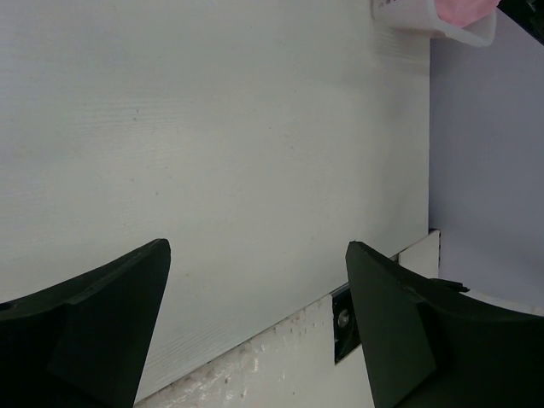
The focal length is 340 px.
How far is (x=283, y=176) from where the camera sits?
16.23 inches

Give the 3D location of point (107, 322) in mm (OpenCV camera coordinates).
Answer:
(-47, 34, 93)

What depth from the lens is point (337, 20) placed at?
1.491 feet

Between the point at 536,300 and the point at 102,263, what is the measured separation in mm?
763

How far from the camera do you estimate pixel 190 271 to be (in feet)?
1.101

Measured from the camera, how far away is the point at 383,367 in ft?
0.329

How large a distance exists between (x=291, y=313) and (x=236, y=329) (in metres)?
0.091

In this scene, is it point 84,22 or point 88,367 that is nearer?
point 88,367

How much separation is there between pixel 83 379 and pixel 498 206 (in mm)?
763

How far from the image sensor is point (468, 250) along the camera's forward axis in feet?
2.352

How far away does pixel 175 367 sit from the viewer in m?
0.333

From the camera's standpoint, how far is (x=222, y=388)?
0.375 metres

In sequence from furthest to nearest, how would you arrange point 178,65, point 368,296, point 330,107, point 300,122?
1. point 330,107
2. point 300,122
3. point 178,65
4. point 368,296

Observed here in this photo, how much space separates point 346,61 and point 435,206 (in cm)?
43.1

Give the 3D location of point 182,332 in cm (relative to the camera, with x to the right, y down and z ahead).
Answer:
(-9.1, 13.1, 33.5)

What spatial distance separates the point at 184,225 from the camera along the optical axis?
0.327 m

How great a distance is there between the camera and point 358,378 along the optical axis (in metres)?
0.581

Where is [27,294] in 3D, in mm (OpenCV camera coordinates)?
(-182, 67, 243)

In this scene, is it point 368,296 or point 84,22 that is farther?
point 84,22

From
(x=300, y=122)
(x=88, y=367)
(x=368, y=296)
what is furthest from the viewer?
(x=300, y=122)

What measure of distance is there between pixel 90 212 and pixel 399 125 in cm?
51.8

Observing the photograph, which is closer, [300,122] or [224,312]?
[224,312]

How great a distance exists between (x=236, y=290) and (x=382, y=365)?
0.953 feet
